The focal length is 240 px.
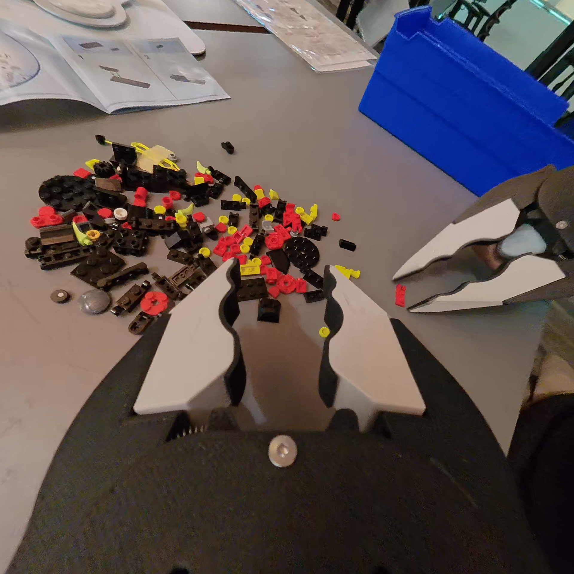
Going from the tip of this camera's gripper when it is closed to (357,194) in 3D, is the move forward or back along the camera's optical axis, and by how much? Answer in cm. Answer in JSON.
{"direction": "forward", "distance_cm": 12.6}

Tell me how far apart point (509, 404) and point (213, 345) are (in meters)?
0.27

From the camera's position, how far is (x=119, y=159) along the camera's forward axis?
0.20 m

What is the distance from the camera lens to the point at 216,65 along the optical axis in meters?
0.31

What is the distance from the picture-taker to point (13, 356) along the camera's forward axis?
0.408ft

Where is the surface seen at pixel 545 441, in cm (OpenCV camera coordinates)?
(22.0, 13.1, 20.5)

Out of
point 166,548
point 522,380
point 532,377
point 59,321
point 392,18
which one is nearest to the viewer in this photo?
point 166,548

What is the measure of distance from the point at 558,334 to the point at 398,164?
194.4 cm

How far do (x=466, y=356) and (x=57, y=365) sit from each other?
30.1 cm

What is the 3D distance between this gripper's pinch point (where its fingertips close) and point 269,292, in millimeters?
39

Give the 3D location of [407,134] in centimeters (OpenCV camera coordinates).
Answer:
(18.1, -23.0, 36.2)

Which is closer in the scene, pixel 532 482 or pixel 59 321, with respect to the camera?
pixel 59 321

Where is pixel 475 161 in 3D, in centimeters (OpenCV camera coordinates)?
(26.7, -17.8, 34.1)

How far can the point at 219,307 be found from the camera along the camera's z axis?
96 mm

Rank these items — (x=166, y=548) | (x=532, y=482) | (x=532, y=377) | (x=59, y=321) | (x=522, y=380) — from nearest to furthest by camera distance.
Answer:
(x=166, y=548) → (x=59, y=321) → (x=532, y=482) → (x=522, y=380) → (x=532, y=377)

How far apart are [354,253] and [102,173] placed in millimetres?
219

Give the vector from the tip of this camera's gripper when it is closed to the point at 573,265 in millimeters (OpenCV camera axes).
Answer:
(202, -1, 18)

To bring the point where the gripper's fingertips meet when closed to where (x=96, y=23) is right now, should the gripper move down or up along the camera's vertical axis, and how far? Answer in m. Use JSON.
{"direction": "up", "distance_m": 0.264}

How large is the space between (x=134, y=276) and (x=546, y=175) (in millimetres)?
302

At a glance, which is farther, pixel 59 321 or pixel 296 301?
pixel 296 301

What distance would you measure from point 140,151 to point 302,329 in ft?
0.66

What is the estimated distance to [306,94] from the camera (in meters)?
0.35

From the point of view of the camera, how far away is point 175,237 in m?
0.17

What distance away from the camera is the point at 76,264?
15.4 cm

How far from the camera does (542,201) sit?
0.17 metres

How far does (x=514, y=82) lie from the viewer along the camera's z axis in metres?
0.40

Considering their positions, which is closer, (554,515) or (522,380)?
(554,515)
